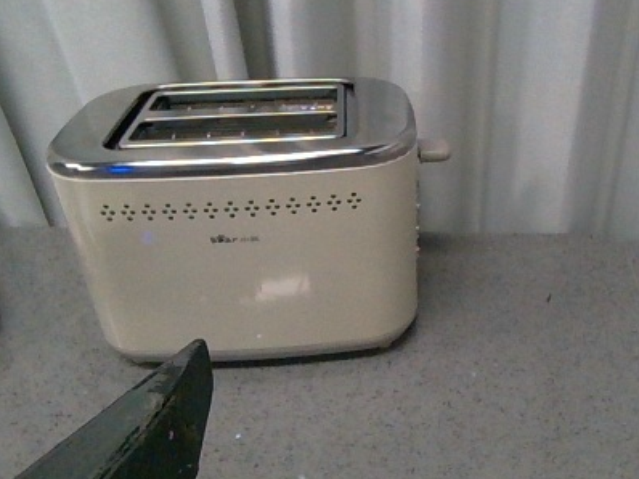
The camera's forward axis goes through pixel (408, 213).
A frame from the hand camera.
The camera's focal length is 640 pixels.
The camera defines the axes x right, y forward, z up. What's the position of the side lever relative to it in mm?

(21, 521, 53)

Determine where the toaster lies with respect to the gripper's fingertips, reporting x, y, z in mm with camera axes x right, y forward, z up.

(-120, 325, 17)

